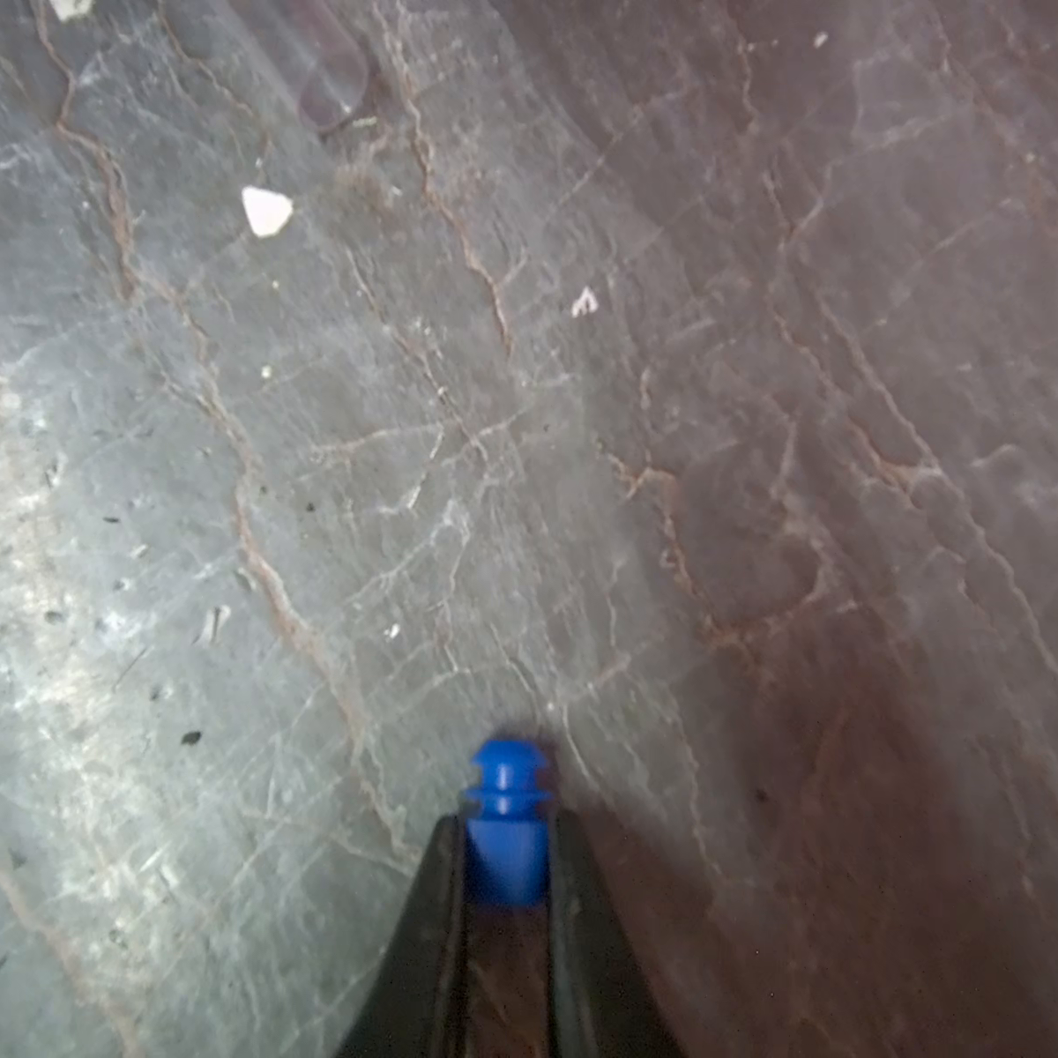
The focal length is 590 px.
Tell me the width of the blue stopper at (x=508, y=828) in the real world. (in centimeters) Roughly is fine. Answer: 1 cm
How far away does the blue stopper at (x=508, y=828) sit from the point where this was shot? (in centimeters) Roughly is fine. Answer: 9 cm
